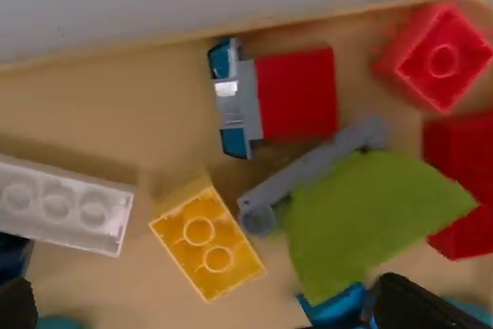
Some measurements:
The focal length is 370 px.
Along the gripper's pointing direction, the yellow block @ (209, 246) lies ahead of the fingertips by six centimetres.
